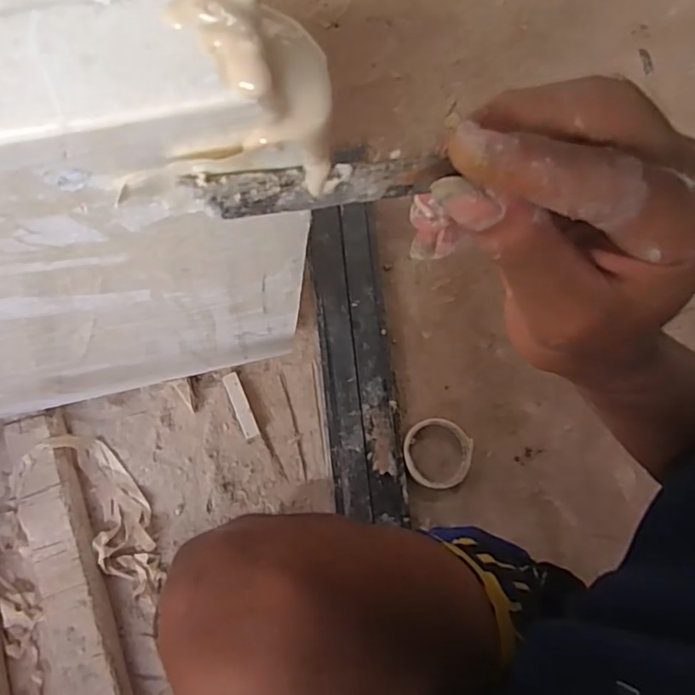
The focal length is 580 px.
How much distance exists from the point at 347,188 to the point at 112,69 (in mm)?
59

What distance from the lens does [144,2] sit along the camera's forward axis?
9.0cm

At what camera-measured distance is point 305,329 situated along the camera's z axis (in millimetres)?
792

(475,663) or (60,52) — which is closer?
(60,52)

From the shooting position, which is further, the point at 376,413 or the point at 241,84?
the point at 376,413

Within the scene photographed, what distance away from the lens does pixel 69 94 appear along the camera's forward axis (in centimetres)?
8.7

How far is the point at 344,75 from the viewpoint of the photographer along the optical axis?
3.029 feet

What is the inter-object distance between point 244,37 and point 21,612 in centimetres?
77.4

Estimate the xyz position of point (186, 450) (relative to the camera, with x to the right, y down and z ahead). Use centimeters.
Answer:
(-20.9, 13.3, 73.2)

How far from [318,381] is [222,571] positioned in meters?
0.465

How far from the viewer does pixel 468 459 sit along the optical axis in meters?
0.742

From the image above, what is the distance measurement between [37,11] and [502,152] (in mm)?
89

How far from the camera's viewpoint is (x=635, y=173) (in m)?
0.138

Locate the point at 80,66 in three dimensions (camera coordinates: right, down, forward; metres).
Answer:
(-0.042, -0.044, 0.088)

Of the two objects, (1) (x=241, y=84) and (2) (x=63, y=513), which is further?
(2) (x=63, y=513)

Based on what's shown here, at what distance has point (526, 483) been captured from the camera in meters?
0.756

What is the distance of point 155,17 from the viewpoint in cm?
9.0

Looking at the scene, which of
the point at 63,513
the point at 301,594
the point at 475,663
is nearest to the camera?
the point at 301,594

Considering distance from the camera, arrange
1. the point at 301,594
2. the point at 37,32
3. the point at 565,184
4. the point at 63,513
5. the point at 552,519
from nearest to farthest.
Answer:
the point at 37,32 < the point at 565,184 < the point at 301,594 < the point at 63,513 < the point at 552,519

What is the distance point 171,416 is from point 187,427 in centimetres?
2.6

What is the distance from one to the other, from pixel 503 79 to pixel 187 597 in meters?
0.883

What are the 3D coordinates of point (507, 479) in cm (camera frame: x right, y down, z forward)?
(20.3, 17.1, 75.7)

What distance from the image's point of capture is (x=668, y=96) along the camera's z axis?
883 mm
